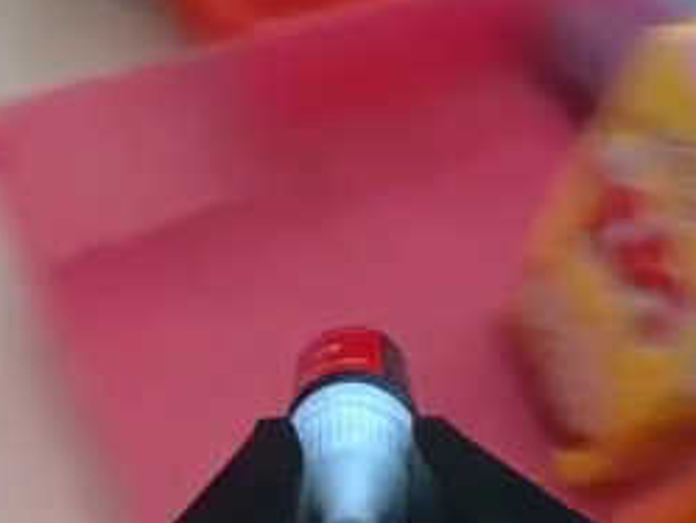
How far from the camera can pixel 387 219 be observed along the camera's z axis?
349mm

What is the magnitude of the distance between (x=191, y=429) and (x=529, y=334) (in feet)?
0.38

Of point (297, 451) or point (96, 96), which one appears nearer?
point (297, 451)

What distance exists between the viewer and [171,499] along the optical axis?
0.27 m

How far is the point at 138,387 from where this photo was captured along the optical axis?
0.943ft

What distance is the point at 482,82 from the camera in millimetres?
395

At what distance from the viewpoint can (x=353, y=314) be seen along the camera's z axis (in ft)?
1.05

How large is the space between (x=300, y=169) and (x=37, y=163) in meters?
0.11

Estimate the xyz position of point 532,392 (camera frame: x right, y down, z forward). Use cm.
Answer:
(6.1, 4.4, 30.8)

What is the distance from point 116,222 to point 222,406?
0.08m

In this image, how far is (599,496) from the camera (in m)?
0.28

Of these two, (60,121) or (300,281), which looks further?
(300,281)

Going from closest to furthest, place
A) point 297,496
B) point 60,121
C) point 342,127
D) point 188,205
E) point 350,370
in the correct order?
point 297,496 < point 350,370 < point 60,121 < point 188,205 < point 342,127

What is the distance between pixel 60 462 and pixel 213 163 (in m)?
0.12

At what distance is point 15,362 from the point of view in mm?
285

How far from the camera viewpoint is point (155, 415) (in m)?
0.28

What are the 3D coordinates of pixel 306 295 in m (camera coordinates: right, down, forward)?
(-0.016, 0.012, 0.321)

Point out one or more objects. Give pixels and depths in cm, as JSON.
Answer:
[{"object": "red-capped bottle", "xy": [345, 443], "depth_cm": 10.6}]
